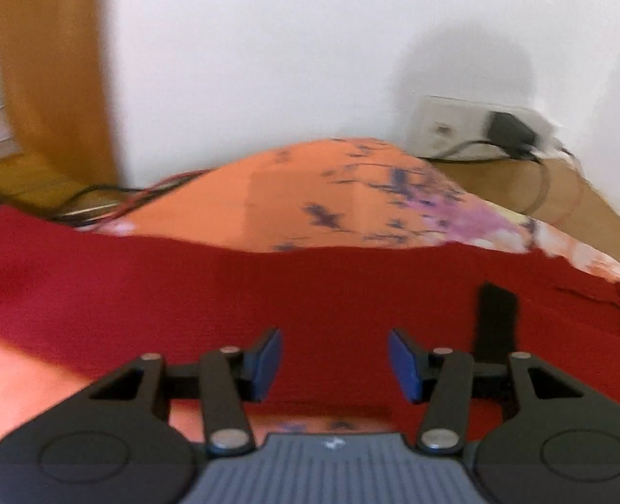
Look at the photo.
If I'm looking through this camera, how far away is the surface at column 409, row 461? 5.3 centimeters
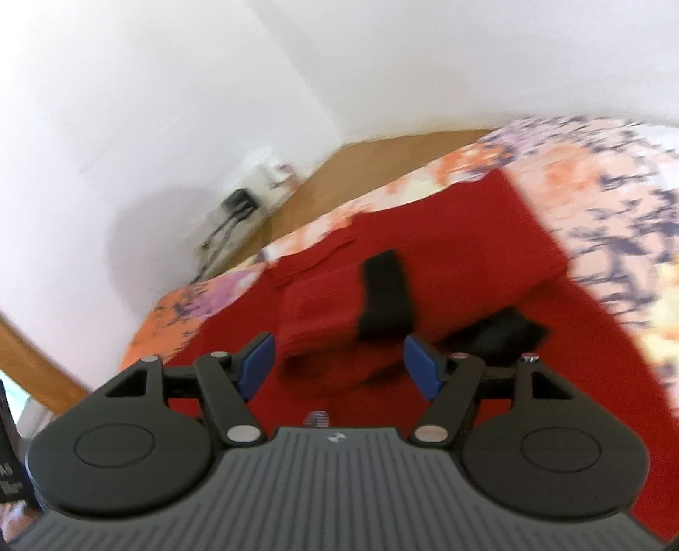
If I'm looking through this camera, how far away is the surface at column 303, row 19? 44.3 centimeters
